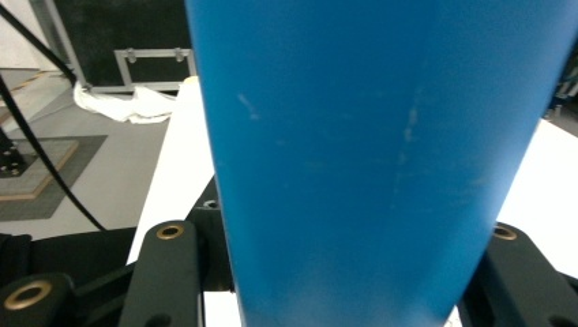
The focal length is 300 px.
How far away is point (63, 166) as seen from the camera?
1.48 m

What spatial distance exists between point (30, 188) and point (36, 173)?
0.12 meters

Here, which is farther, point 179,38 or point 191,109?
point 179,38

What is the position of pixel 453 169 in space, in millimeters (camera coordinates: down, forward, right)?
(1, 43, 24)

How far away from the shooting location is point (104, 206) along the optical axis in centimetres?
126.6

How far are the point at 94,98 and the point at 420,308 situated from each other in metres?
2.37

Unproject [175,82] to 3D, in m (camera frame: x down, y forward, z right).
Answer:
(-0.541, 1.981, -0.759)

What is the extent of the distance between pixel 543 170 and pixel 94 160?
1.76m

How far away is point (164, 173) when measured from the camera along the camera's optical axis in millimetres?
320

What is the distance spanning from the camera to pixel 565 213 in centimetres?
28.2

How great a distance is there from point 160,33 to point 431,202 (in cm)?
206.9

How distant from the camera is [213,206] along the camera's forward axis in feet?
0.29

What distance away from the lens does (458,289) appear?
0.06m

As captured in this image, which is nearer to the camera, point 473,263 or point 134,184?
point 473,263

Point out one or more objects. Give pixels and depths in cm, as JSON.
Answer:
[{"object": "bottle", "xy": [368, 151], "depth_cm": 4.1}]

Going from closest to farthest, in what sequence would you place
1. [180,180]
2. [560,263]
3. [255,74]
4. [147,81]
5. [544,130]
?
[255,74] < [560,263] < [180,180] < [544,130] < [147,81]

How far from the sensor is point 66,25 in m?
1.74

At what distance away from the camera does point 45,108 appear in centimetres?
198.5
